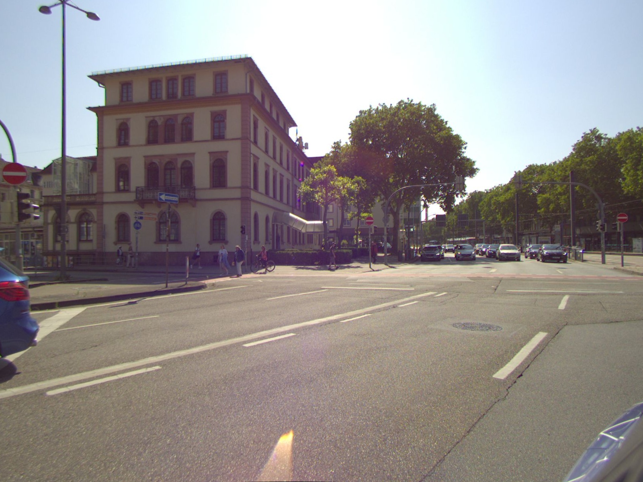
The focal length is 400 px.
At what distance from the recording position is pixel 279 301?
1061 cm

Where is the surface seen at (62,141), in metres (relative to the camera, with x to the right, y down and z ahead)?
(-11.65, -4.29, 17.04)

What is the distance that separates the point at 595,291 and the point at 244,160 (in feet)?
80.5

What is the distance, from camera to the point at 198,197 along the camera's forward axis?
31.5m

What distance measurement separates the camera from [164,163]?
32081 millimetres

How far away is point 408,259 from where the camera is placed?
37149 mm

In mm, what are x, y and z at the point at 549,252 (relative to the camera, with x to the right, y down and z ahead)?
(18383, 880, 33828)

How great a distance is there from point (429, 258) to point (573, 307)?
2938cm

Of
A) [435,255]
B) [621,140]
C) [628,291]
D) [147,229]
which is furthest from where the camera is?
[621,140]

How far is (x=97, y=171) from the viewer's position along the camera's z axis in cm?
3283

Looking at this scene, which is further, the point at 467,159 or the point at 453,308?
the point at 467,159

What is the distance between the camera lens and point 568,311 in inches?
347

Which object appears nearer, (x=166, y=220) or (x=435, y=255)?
(x=166, y=220)

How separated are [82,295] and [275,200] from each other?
28.6m

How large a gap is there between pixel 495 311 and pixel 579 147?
7574 centimetres

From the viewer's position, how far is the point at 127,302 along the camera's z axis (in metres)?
11.0

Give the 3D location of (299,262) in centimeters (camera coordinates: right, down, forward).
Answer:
(-177, 162, 3106)

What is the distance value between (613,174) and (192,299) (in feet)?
245

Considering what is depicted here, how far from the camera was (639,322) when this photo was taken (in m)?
7.78

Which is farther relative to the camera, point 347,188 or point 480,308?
point 347,188

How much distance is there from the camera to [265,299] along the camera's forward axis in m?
11.2

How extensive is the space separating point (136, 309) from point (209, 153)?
2376 centimetres

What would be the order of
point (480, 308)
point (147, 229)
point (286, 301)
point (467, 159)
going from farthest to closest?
point (467, 159) → point (147, 229) → point (286, 301) → point (480, 308)
